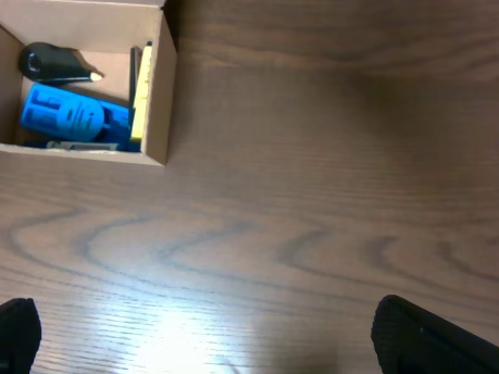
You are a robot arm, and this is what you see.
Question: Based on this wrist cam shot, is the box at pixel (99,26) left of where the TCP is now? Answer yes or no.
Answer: Yes.

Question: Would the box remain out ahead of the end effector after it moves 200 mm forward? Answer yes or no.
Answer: Yes.

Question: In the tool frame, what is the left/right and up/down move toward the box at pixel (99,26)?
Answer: Left 109 mm, then up 78 mm.

